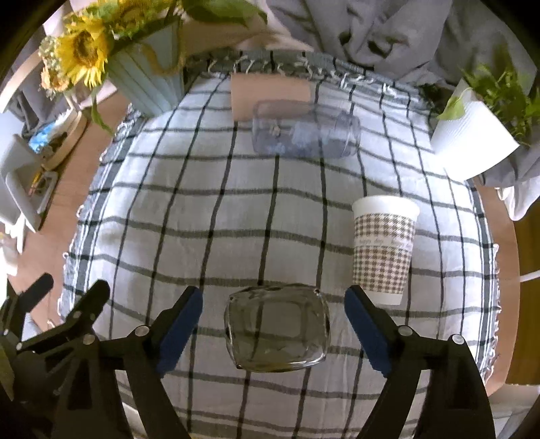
What's the distance to the sunflower vase located at 145,84 from the camera position? No need to be exact. Reply in plain English.
Answer:
The depth is 0.21 m.
Check: the checked cloth located at 236,209 nearer than 0.3 m to camera? Answer yes or no.
Answer:
yes
I want to know how far the checked cloth located at 236,209 is from the upside-down houndstooth paper cup located at 383,250. No need to be exact. Reply in plain English.
Answer:
roughly 0.15 m
Which one is farther, camera-wise: the pink cup located at 270,95 or the upside-down houndstooth paper cup located at 383,250? Reply in plain English.
Answer:
The pink cup is farther.
Need the closer of pixel 289,159 and pixel 377,329 to the camera. Reply in plain English.
Answer:
Going with pixel 377,329.
